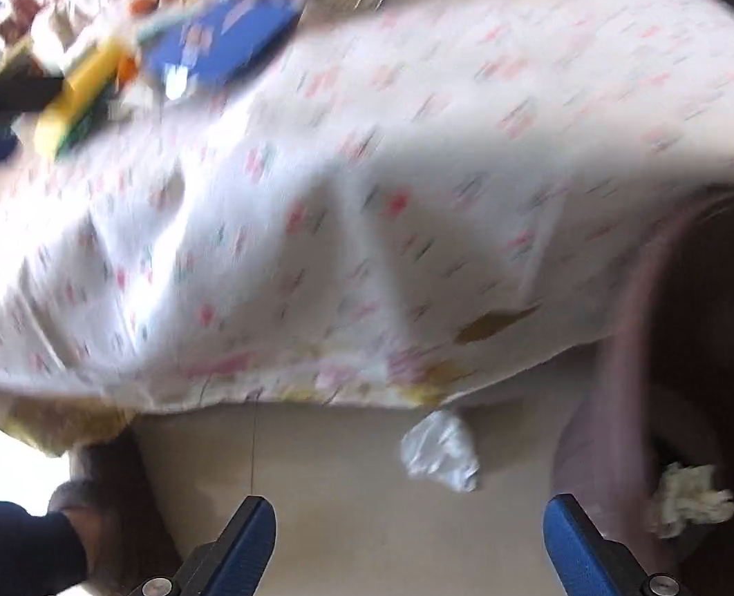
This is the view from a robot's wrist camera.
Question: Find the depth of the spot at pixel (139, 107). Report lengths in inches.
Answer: 9.1 inches.

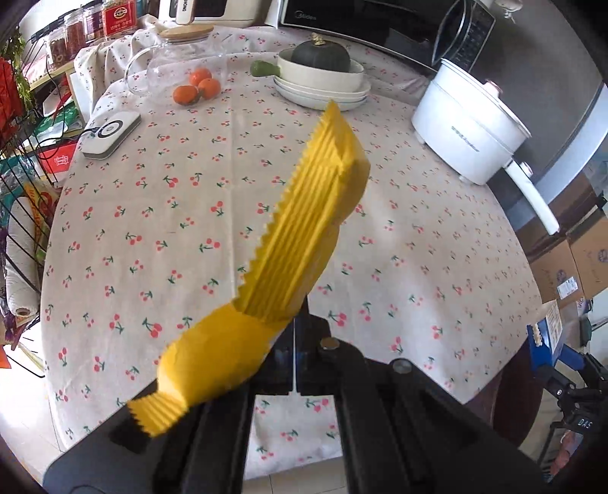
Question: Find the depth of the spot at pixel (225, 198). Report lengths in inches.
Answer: 8.8 inches.

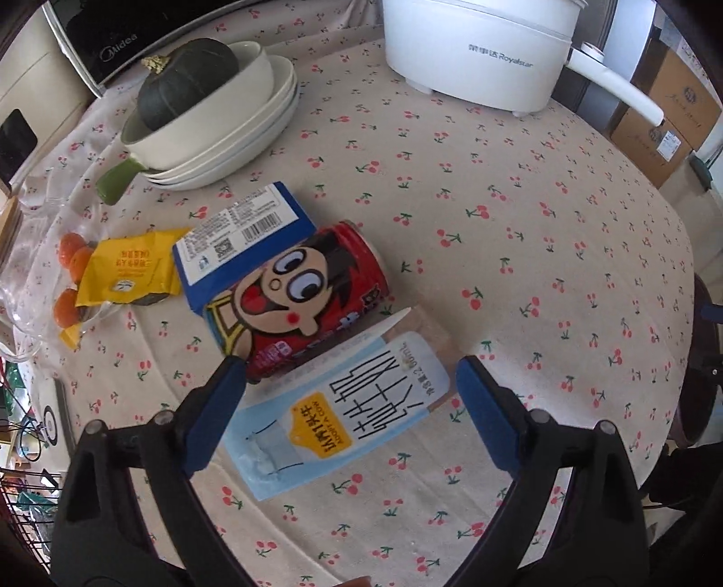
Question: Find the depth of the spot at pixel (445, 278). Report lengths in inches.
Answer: 6.1 inches.

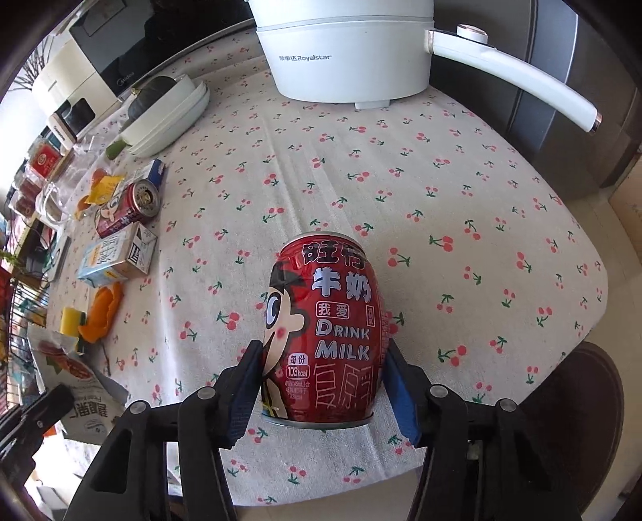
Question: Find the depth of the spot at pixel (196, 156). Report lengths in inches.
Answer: 9.8 inches.

